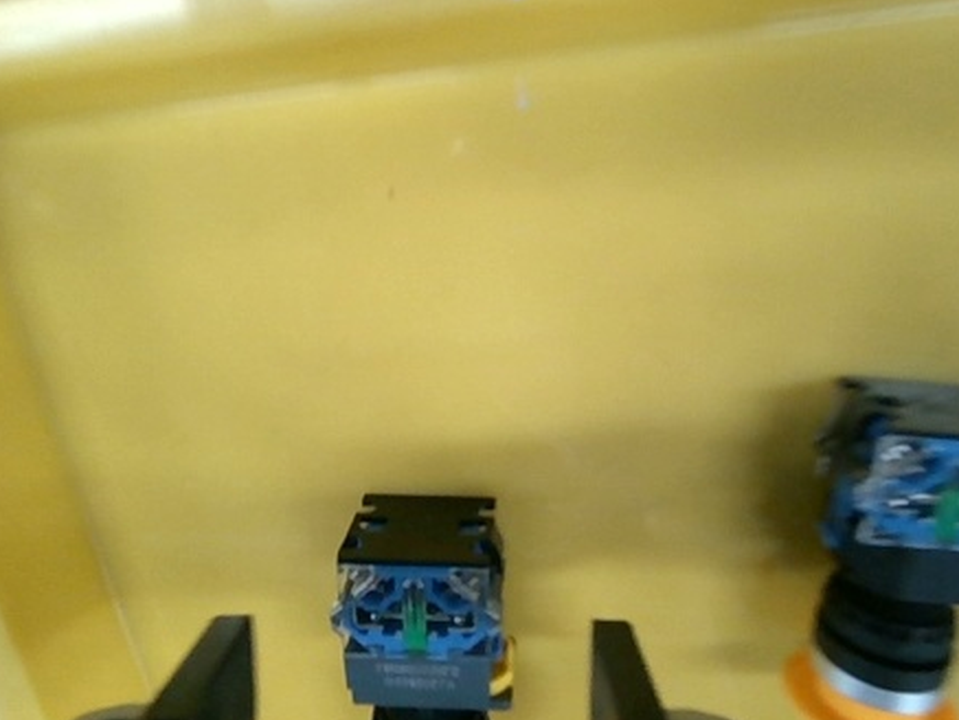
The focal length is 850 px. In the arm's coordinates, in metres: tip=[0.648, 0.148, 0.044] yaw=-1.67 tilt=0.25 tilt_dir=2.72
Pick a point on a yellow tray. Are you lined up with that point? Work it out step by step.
Yellow tray: at (525, 205)
Where the gripper would land: (440, 595)
Offset right in the picture ≈ 0.016 m
Offset up in the picture ≈ 0.079 m
Picture right, in the arm's axes = (cos(yaw), sin(yaw)) = (cos(-1.67), sin(-1.67)) = (-0.099, -0.995)
Picture up, in the arm's axes = (-sin(yaw), cos(yaw)) = (0.995, -0.099)
Move = offset right × picture right + offset up × picture up = 0.016 × (-0.099, -0.995) + 0.079 × (0.995, -0.099) = (0.077, -0.024) m
New position = tip + move = (0.648, 0.148) + (0.077, -0.024) = (0.725, 0.124) m
Distance to move = √(0.077² + (-0.024)²) = 0.081 m
Lined up (within 0.02 m)? 0.081 ≥ 0.02, so no
